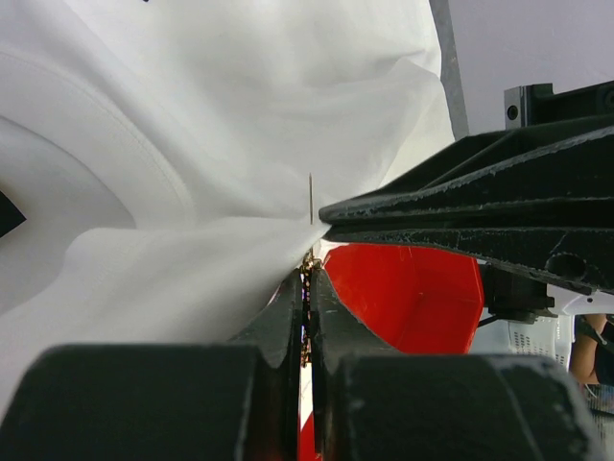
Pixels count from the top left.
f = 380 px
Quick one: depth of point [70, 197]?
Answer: Along the camera's viewing axis, point [70, 197] is 18.2 centimetres out.
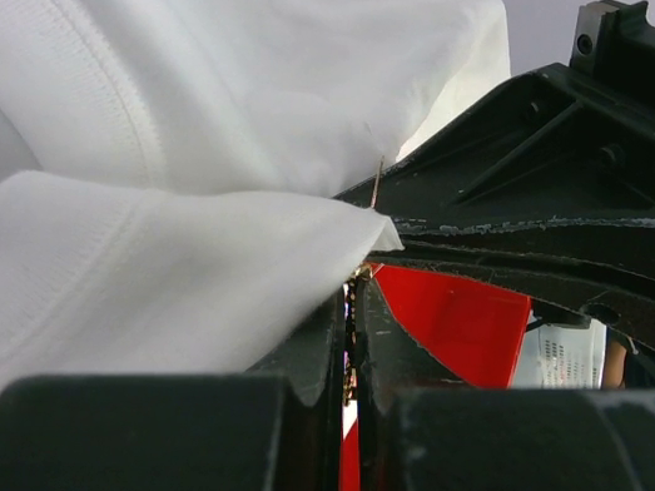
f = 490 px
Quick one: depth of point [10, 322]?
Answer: Along the camera's viewing axis, point [10, 322] is 12.4 centimetres out.
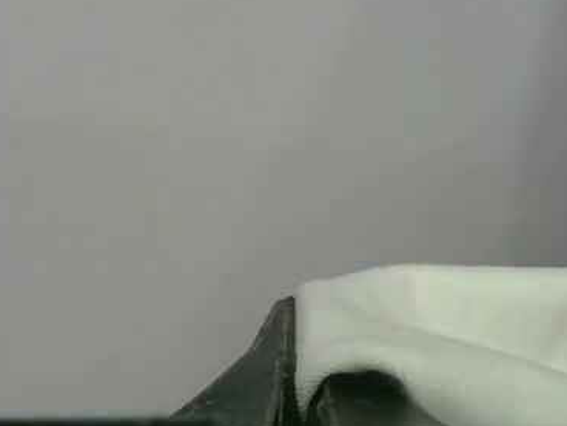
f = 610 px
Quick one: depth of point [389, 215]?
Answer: Along the camera's viewing axis, point [389, 215] is 51.2 centimetres out.
